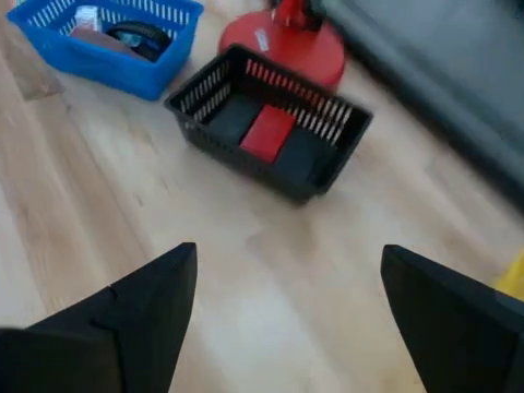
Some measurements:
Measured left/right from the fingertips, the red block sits 1 millimetre to the left.
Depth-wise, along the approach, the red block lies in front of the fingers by 244 millimetres.
